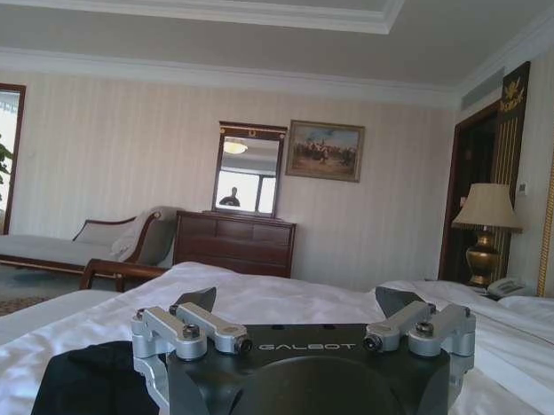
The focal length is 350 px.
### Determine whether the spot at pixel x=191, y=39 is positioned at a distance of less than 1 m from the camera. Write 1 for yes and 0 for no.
0

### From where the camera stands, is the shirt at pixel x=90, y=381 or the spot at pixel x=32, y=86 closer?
shirt at pixel x=90, y=381

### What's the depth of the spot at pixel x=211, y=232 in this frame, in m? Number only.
3.31

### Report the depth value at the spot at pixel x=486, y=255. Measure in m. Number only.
2.34

